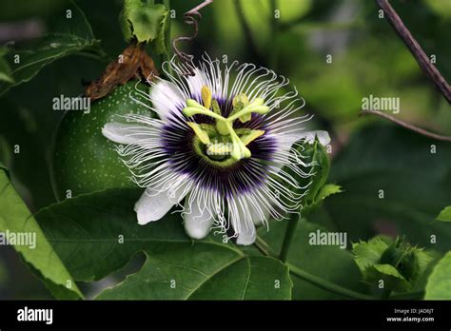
Query: Judging by the image, how wide do you think the green stem located at 312,277 is, in millimetres?
Result: 3
Query: Would you mind estimating how wide the purple and white corona filament is, in millimetres?
Result: 70
Query: will need to grip the purple ring at flower center, how wide is it
Report lengths in millimetres.
Result: 34
Query: How long do you think the green unripe passion fruit is, in millimetres?
Result: 41
Query: Compute the norm of the vector from the purple and white corona filament located at 217,149 to the purple ring at flower center located at 211,171. Report lengths in millimetres.
Result: 13
Query: How far does the green stem located at 312,277 sit from the green unripe passion fruit located at 92,146, in millimetres?
Result: 86
